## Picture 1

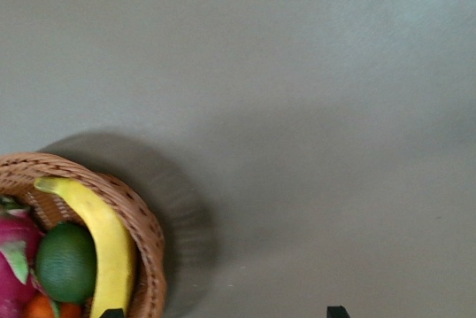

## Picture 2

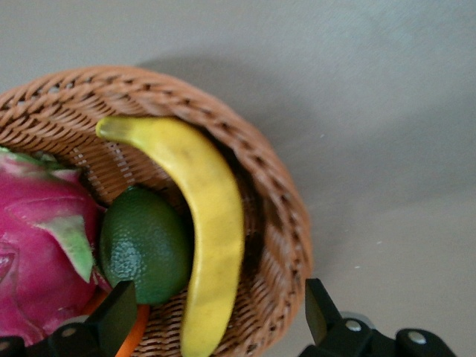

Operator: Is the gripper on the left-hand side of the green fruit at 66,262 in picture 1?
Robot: no
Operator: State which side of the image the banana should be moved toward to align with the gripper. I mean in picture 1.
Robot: right
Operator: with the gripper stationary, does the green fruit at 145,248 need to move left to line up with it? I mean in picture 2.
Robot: no
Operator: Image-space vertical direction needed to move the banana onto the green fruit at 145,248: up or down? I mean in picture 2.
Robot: down
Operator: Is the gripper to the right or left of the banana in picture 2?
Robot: right
